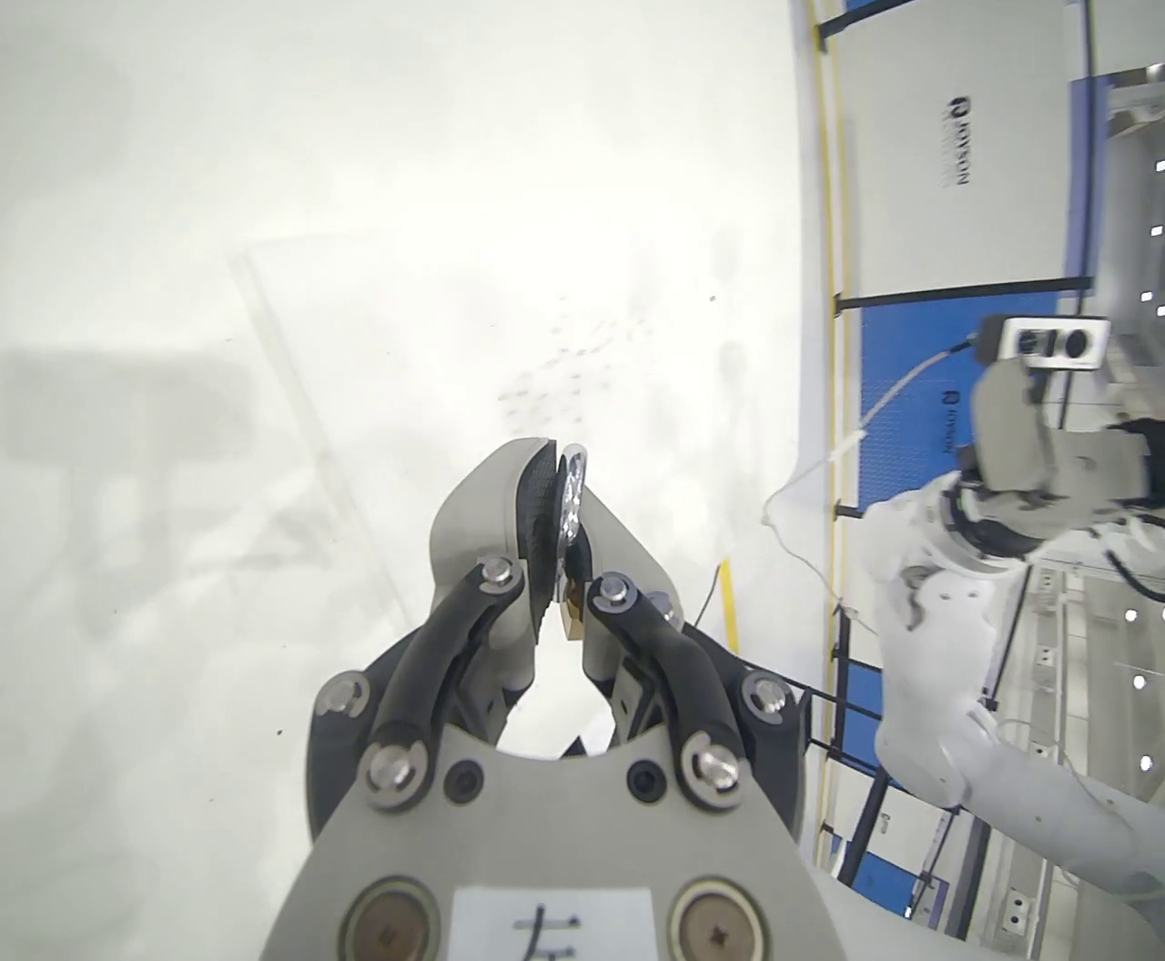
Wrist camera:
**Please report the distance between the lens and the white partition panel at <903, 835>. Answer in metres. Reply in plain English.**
Its depth is about 3.384 m.

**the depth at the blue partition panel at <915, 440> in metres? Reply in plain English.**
Approximately 2.563 m.

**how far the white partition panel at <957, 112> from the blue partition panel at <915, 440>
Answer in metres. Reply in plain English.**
About 1.680 m apart.

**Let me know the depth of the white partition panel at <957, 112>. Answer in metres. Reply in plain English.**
It's 1.806 m away.

